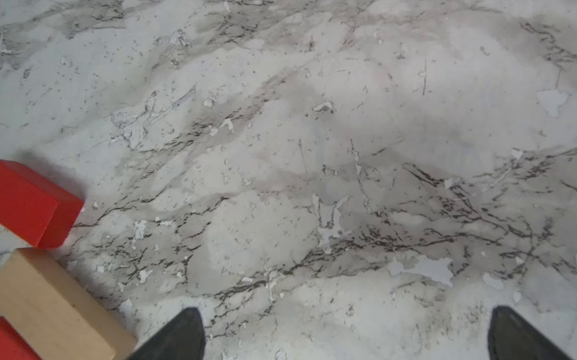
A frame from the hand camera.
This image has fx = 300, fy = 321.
the spot at pixel (9, 191) depth (from camera) - 8 inches
the spot at pixel (407, 314) → the spot at pixel (511, 218) length - 3 inches
direct distance the spot at pixel (318, 193)–the spot at pixel (138, 6) - 7 inches
the spot at pixel (269, 243) to the spot at pixel (567, 47) dist - 8 inches
lens-to-spot at pixel (138, 6) distance - 9 inches
